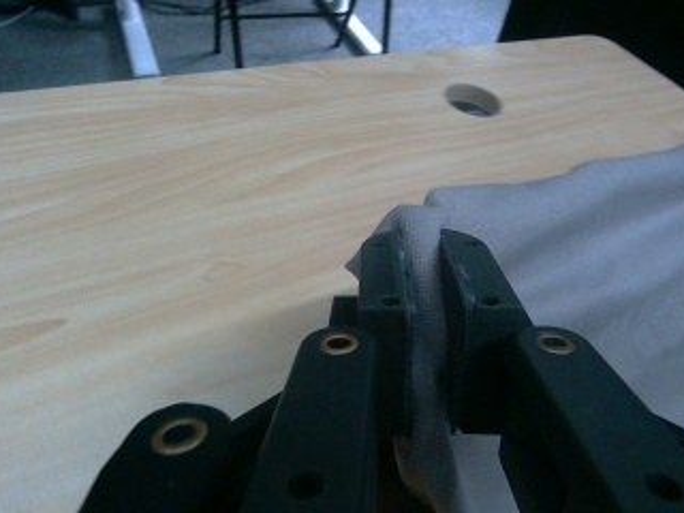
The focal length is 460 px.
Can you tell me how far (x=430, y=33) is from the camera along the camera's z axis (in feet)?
5.86

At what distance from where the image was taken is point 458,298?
8.0 cm

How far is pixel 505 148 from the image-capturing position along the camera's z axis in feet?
1.13

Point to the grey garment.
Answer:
(616, 244)

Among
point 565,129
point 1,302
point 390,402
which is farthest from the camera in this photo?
point 565,129

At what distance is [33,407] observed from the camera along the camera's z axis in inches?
7.68

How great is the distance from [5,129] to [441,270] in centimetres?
31.6

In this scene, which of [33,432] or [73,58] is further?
[73,58]

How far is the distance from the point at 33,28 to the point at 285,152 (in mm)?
1680

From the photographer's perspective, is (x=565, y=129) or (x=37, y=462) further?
(x=565, y=129)

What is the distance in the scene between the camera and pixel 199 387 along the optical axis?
0.678ft

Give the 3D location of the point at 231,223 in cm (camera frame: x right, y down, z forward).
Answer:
(-6.2, -1.9, 26.8)

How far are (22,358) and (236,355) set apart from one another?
0.292 feet

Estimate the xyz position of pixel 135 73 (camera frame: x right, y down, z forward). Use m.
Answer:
(-0.600, -0.536, 1.392)

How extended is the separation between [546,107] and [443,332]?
0.37m

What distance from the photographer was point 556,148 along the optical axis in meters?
0.35

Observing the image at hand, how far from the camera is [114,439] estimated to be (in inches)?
7.49

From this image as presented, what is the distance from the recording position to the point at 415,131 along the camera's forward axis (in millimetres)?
346

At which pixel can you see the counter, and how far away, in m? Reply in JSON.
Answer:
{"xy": [140, 193], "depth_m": 0.275}
